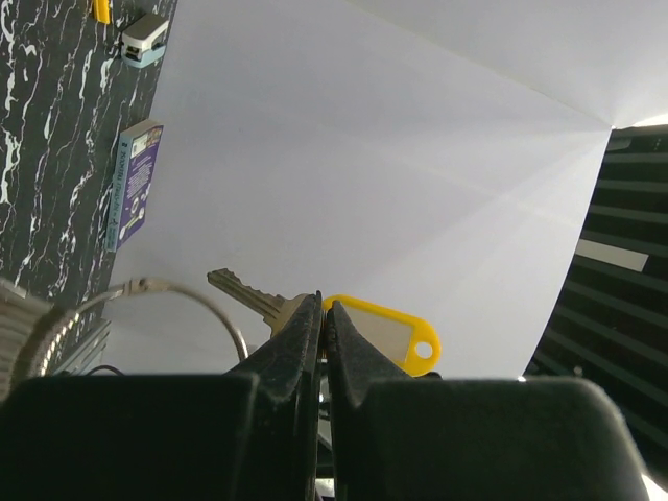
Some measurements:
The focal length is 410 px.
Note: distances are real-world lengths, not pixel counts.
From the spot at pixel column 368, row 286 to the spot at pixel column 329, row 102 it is 15 inches.
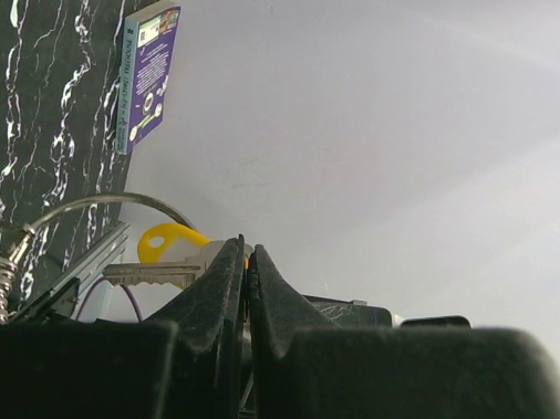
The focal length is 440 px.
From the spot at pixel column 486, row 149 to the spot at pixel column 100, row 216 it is 25 inches.
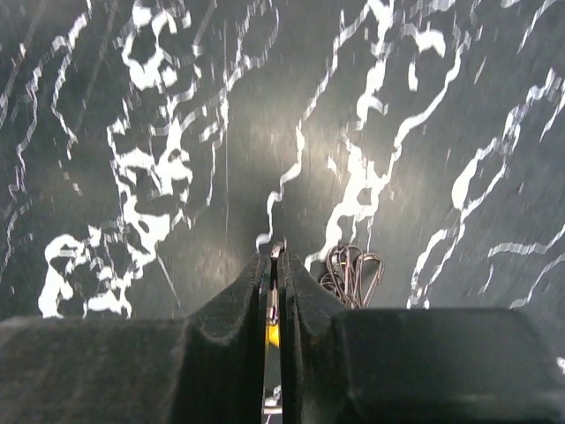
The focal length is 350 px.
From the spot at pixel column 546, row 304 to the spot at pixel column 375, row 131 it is 6 inches.
